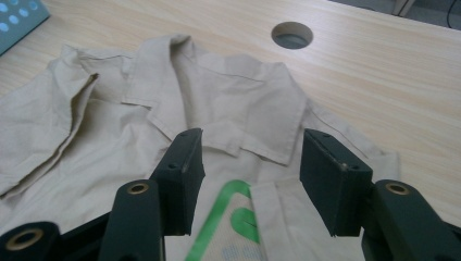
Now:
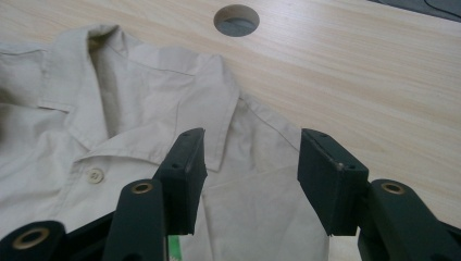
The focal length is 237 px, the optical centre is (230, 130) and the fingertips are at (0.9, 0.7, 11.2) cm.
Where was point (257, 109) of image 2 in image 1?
[318, 112]
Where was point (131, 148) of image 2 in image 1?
[210, 140]
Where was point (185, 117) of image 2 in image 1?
[256, 116]
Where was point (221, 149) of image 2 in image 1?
[291, 145]
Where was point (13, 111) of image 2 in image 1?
[102, 105]
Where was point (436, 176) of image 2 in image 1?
out of view
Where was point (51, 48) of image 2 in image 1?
[137, 53]
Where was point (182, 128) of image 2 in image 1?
[252, 126]
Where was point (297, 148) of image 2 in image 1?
[359, 148]
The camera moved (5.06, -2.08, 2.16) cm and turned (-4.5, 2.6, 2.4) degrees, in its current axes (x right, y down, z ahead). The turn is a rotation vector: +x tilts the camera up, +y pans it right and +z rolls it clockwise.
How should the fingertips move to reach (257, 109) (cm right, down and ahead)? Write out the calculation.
Same point in image 1: (318, 112)
Lens distortion: small
With the camera's turn undone = (318, 112) rotated by (4.5, -2.6, -2.4) degrees = (306, 90)
Disparity in x = 306 − 257 = 49 px
Pixels from centre = 306 − 230 = 76 px
Depth = (focal length × move right − pixels from centre × move ahead) ÷ disparity = (237 × 5.06 − 76 × 2.16) ÷ 49 = (1199.22 − 164.16) ÷ 49 = 1035.06 ÷ 49 = 21.1 cm
Right of the camera = (x − centre x) × depth ÷ focal length = (257 − 230) × 21.1 ÷ 237 = 2.4 cm
Down from the camera = (y − centre y) × depth ÷ focal length = (109 − 130) × 21.1 ÷ 237 = -1.9 cm
Offset = (right, down, depth) − fingertips = (2.4, -1.9, 21.1) − (0.9, 0.7, 11.2) = (1.5, -2.6, 9.9) cm
Is that point where the fingertips would close? no
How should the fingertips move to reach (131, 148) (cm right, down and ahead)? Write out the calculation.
Same point in image 1: (210, 140)
Lens distortion: small
With the camera's turn undone = (210, 140) rotated by (4.5, -2.6, -2.4) degrees = (199, 122)
Disparity in x = 199 − 131 = 68 px
Pixels from centre = 199 − 230 = -31 px
Depth = (focal length × move right − pixels from centre × move ahead) ÷ disparity = (237 × 5.06 − (-31) × 2.16) ÷ 68 = (1199.22 − (-66.96)) ÷ 68 = 1266.18 ÷ 68 = 18.6 cm
Right of the camera = (x − centre x) × depth ÷ focal length = (131 − 230) × 18.6 ÷ 237 = -7.8 cm
Down from the camera = (y − centre y) × depth ÷ focal length = (148 − 130) × 18.6 ÷ 237 = 1.4 cm
Offset = (right, down, depth) − fingertips = (-7.8, 1.4, 18.6) − (0.9, 0.7, 11.2) = (-8.7, 0.7, 7.4) cm
Is that point where the fingertips would close? no
